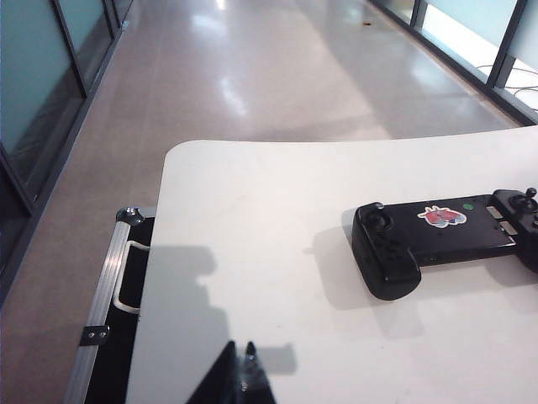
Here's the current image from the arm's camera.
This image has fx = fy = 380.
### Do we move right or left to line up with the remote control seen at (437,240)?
right

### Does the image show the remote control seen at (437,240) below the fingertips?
no

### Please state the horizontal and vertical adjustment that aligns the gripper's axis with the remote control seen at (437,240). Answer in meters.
0.174 right and 0.147 down

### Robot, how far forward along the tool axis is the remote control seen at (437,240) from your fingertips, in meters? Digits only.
0.266

